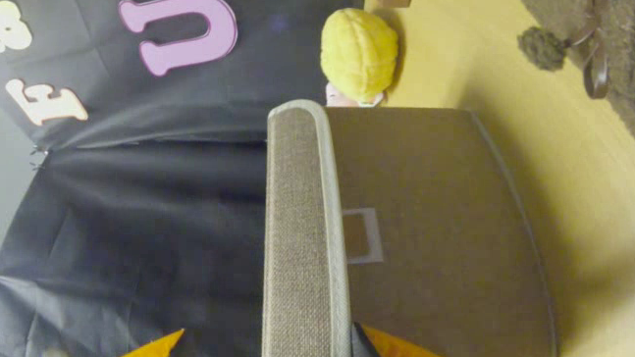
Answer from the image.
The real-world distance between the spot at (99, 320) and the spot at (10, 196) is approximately 0.993 meters.
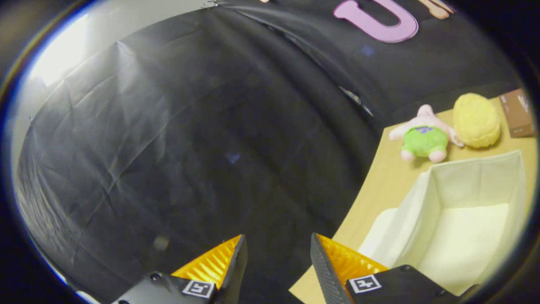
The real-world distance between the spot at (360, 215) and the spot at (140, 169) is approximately 0.675 meters.
